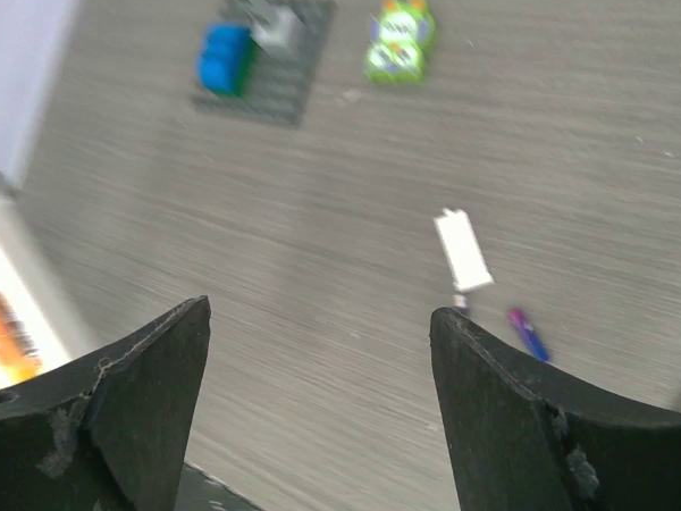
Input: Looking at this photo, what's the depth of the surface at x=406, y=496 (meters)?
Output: around 0.383 meters
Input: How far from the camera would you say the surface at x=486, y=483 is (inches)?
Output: around 3.9 inches
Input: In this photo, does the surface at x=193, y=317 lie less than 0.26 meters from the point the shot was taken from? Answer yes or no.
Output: yes
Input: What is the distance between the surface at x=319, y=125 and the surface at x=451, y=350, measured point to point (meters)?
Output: around 0.370 meters
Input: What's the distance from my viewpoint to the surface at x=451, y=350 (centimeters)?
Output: around 12.5 centimeters
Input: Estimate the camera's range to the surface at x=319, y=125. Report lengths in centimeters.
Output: around 46.2 centimeters
